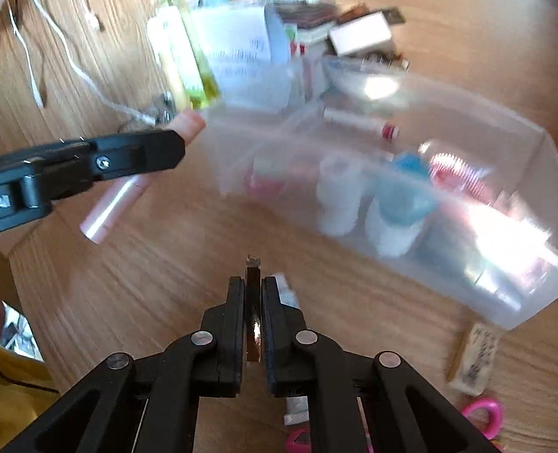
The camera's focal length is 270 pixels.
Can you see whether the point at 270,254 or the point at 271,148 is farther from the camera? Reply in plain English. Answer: The point at 270,254, it's more distant.
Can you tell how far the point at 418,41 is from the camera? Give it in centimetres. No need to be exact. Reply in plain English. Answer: Around 26cm.
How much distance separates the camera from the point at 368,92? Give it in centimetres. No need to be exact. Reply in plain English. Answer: About 23cm.
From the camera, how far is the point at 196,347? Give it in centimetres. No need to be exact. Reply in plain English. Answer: About 7cm from the camera.
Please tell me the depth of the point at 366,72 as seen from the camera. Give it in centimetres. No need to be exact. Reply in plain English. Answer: That's 21cm.
